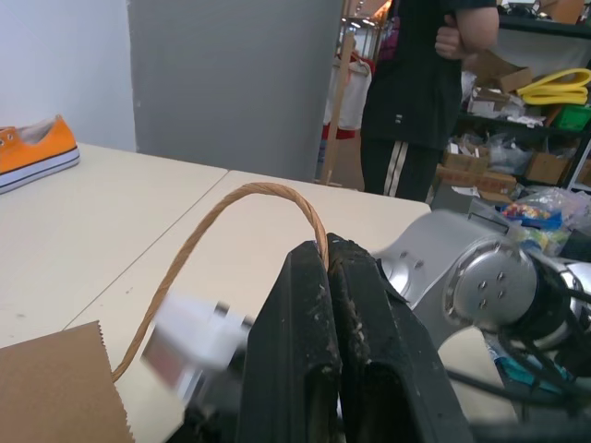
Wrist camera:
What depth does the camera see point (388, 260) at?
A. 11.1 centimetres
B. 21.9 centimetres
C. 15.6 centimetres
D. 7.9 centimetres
B. 21.9 centimetres
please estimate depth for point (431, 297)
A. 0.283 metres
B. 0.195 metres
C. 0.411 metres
B. 0.195 metres
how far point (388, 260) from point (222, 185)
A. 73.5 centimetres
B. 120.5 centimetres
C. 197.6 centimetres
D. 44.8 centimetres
D. 44.8 centimetres
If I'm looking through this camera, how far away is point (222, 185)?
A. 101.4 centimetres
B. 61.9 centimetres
B. 61.9 centimetres
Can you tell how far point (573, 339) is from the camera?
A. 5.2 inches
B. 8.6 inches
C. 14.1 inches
B. 8.6 inches
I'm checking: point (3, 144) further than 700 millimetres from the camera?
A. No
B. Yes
A. No
